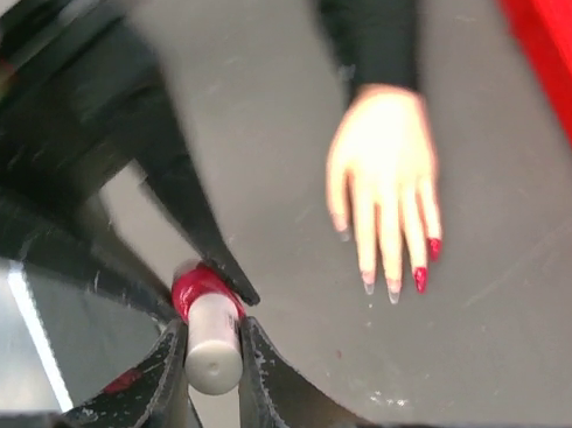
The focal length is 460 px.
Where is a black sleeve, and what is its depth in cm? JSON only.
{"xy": [369, 21], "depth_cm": 37.1}
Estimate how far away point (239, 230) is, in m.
0.439
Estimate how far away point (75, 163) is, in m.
0.144
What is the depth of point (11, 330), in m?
0.481
